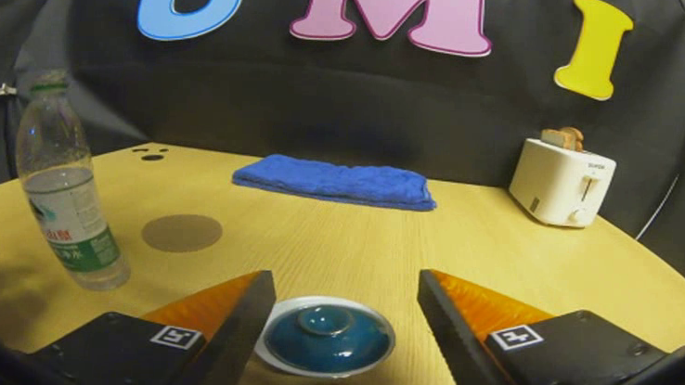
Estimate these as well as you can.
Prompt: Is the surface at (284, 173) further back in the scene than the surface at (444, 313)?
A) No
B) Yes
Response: B

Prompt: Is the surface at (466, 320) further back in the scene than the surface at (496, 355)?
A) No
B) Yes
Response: B

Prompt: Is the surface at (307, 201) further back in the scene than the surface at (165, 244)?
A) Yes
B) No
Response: A

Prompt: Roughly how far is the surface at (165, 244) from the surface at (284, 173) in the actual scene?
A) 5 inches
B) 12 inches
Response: B

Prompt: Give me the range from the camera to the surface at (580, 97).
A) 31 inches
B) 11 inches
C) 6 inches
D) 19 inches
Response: D

